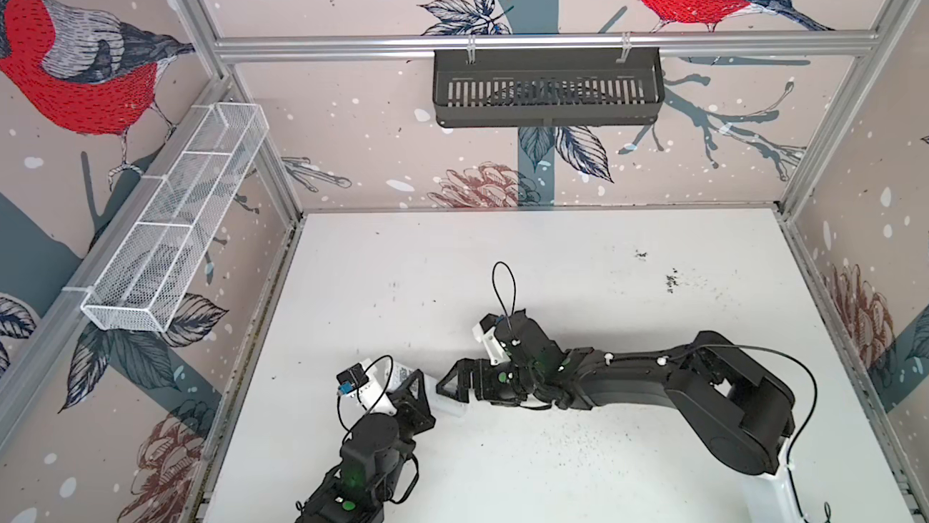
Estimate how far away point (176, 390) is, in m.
0.879
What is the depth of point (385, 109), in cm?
109.9
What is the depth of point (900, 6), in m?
0.886
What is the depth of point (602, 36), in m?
0.967
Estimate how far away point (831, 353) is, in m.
0.997
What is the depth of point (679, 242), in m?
1.182
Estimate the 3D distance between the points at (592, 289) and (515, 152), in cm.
36.0
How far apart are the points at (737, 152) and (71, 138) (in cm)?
120.2
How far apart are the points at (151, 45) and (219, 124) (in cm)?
15.5
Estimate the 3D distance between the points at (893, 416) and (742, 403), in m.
0.618
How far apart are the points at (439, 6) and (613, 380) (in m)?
0.728
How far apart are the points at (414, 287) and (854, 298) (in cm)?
89.8
